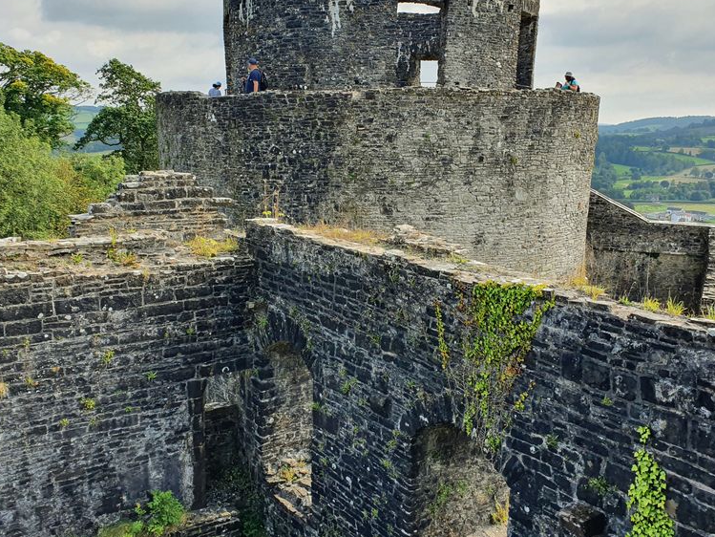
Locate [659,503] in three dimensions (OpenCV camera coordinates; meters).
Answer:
(2.15, 1.67, 4.67)

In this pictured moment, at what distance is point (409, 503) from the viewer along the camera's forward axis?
685cm

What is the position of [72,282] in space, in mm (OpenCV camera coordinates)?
(-3500, 168, 7717)

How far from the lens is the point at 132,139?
33515mm

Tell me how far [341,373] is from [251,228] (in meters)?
2.55

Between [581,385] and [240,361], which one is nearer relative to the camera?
[581,385]

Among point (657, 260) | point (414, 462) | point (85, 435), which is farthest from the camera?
point (657, 260)

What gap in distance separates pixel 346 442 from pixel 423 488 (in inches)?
44.1

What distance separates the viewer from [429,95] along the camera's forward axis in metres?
12.4

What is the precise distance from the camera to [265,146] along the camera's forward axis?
508 inches

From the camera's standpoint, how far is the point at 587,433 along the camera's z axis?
5.06 meters

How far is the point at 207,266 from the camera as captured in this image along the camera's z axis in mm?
8550

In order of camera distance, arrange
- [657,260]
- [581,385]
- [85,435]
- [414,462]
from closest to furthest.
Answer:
[581,385], [414,462], [85,435], [657,260]

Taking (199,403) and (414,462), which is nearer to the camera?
(414,462)

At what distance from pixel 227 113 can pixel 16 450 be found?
7.84 metres

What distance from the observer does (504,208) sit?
13.5 meters

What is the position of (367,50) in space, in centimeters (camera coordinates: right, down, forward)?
(22, -503, 1451)

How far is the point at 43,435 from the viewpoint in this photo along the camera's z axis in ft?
25.9

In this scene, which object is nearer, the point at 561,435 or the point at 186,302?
the point at 561,435

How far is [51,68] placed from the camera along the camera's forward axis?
115 feet

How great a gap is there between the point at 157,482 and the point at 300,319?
3.14 meters

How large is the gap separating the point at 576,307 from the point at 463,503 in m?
3.43

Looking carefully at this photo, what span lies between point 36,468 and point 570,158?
39.0ft
